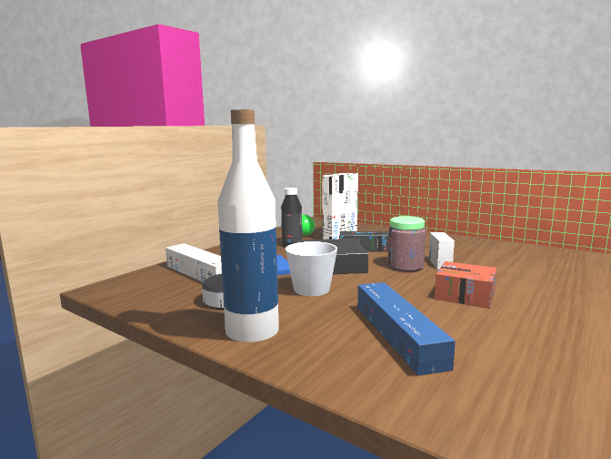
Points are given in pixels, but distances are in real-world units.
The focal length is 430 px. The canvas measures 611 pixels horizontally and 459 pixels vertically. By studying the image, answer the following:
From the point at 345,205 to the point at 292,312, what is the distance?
0.450 meters

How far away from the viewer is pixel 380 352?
0.542 m

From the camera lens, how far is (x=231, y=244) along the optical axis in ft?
1.785

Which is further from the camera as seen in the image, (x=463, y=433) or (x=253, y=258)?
(x=253, y=258)

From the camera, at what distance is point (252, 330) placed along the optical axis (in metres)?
0.567

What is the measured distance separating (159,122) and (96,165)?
83.7 centimetres

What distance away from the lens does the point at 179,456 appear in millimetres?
1301

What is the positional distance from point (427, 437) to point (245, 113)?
404 mm

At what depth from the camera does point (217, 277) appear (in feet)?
2.360

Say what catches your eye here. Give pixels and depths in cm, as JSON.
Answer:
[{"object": "box", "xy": [339, 204], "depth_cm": 103.7}, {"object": "bottle", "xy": [247, 239], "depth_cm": 53.9}]

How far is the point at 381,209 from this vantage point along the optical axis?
1.264 m

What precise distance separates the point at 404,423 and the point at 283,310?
295mm

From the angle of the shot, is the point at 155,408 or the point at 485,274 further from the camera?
the point at 155,408

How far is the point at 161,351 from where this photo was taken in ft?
1.948

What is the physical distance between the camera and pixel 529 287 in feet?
2.482

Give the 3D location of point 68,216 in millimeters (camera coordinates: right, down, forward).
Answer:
(-527, -29, 938)

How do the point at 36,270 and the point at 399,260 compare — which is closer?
the point at 399,260

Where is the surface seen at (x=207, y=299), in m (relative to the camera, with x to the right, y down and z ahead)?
(-0.156, 0.111, 0.677)
